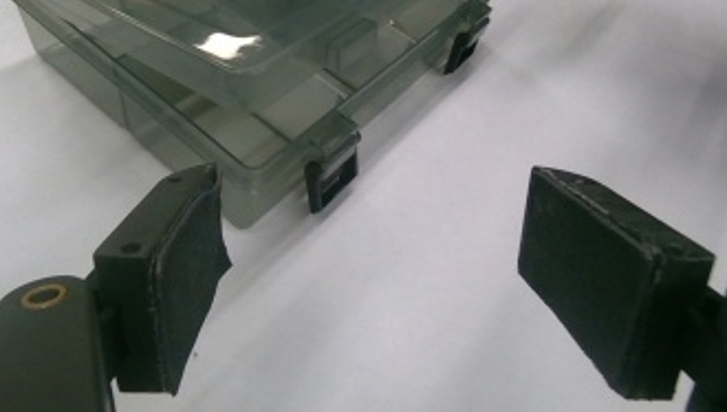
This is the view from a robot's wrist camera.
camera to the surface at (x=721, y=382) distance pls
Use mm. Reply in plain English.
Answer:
68 millimetres or so.
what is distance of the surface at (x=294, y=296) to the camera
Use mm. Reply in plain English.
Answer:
It's 168 millimetres away.
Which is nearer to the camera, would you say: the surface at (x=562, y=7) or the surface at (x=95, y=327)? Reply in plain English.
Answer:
Pretty sure it's the surface at (x=95, y=327).
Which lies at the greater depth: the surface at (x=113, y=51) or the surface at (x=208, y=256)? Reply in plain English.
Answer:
The surface at (x=113, y=51) is more distant.
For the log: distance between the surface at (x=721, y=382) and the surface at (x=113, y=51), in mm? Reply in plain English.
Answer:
Approximately 175 millimetres.
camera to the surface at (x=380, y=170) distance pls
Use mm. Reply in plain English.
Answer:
The depth is 210 millimetres.
